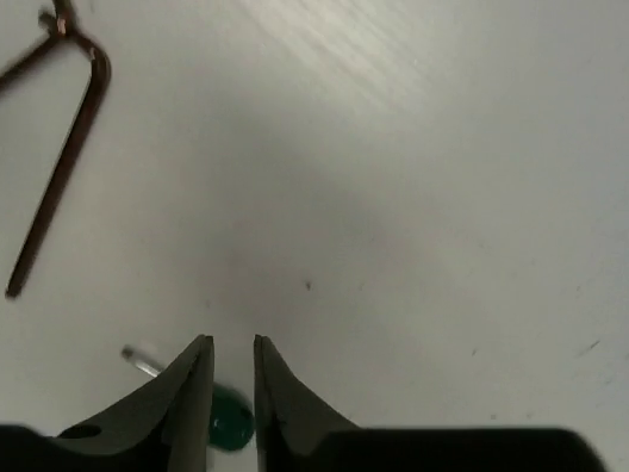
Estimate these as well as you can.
Can you tell if your hand is to the left of the hex keys at column 67, row 160? Answer: no
Is the hex keys at column 67, row 160 down or up from the stubby screwdriver at column 229, row 423 as it appears in the image? Answer: up
left or right: which way does the stubby screwdriver at column 229, row 423 go to reach the hex keys at column 67, row 160? Answer: left
fingertips past the hex keys at column 67, row 160 after moving the gripper 20 centimeters forward? Answer: yes
